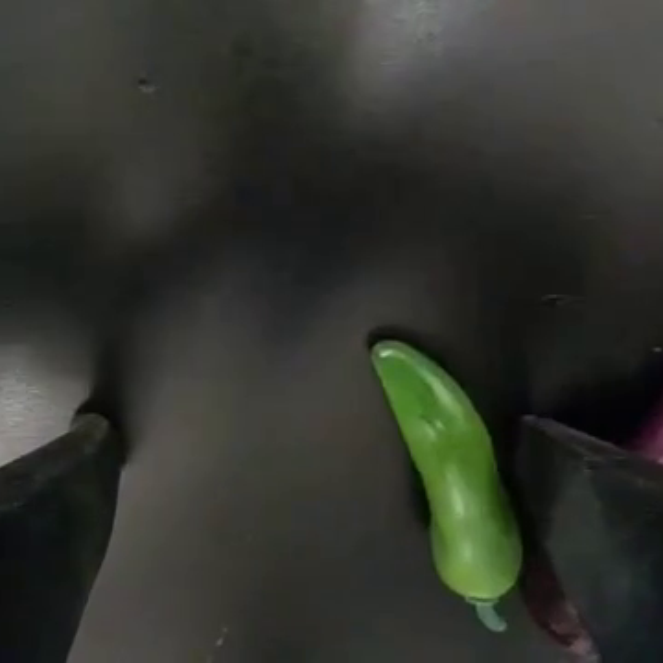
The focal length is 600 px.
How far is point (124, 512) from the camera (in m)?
0.119
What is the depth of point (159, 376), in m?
0.105
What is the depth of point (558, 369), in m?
0.108
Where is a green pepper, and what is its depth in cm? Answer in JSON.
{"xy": [452, 468], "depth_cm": 9.9}
